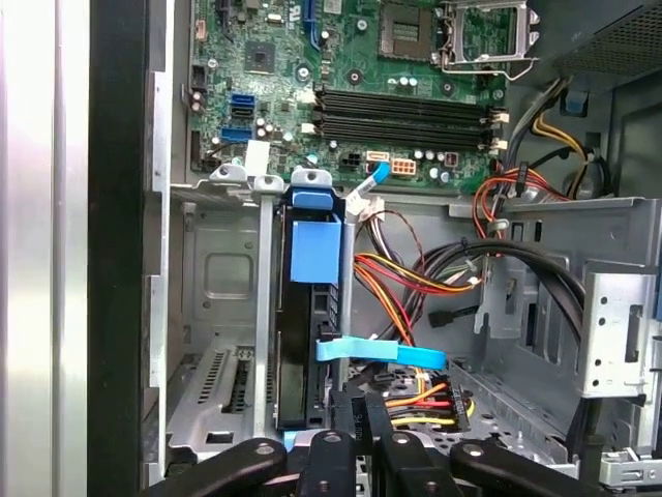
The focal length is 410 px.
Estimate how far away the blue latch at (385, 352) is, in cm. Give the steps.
Actual span: about 5.8 cm
Edges: (316, 347), (445, 357)
Span in the image = sqrt((445 - 316)^2 + (357 - 347)^2) = 129 px
Distance = focal length * actual span / span in the image = 410 * 5.8 / 129 = 18.4 cm
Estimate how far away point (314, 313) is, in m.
0.181
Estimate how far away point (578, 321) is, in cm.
22.5
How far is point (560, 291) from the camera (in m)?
0.243
